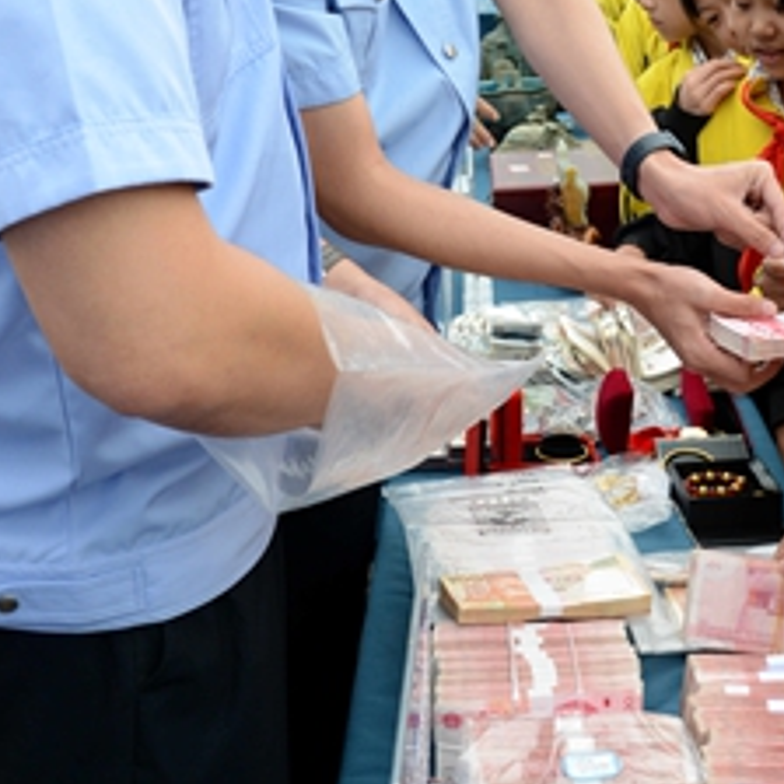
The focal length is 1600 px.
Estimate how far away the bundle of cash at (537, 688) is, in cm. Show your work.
Endpoints: (432, 700), (644, 700)
True size ≈ 25.3 cm
Apparent size = 644 - 432 = 212 px
Distance from the camera = focal length * true size / apparent size = 1600 * 25.3 / 212 = 190.9 cm
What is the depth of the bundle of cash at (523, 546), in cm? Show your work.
Endpoints: (408, 549), (633, 541)
True size ≈ 31.5 cm
Apparent size = sqrt((633 - 408)^2 + (549 - 541)^2) = 225 px
Distance from the camera = focal length * true size / apparent size = 1600 * 31.5 / 225 = 224.0 cm
